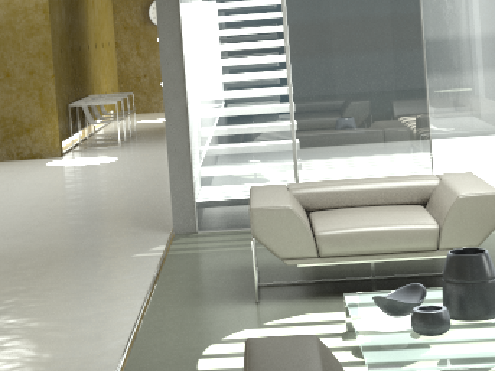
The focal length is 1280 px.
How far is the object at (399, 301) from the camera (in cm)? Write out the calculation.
Opposite edges: (377, 306), (426, 288)
Real size ≈ 25.4 cm
Apparent size = √((426 − 377)² + (306 − 288)²) = 52 px
Distance = focal length × real size ÷ apparent size = 1280 × 25.4 ÷ 52 = 625.2 cm
